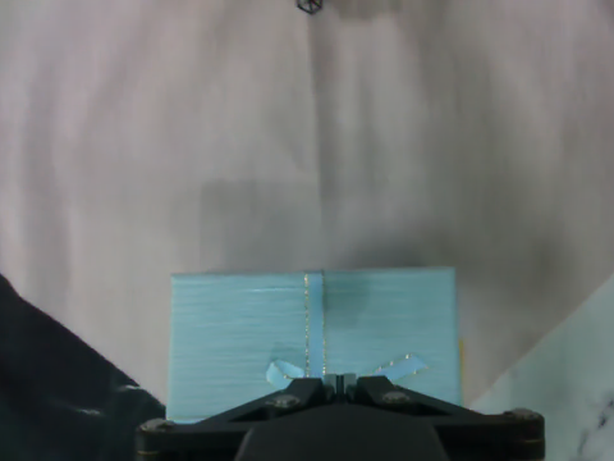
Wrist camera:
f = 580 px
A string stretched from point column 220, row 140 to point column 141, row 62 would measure 7 centimeters.
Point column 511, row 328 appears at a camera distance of 38 centimeters.
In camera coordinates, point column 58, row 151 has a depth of 37 centimeters.
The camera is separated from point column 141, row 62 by 37 centimeters.
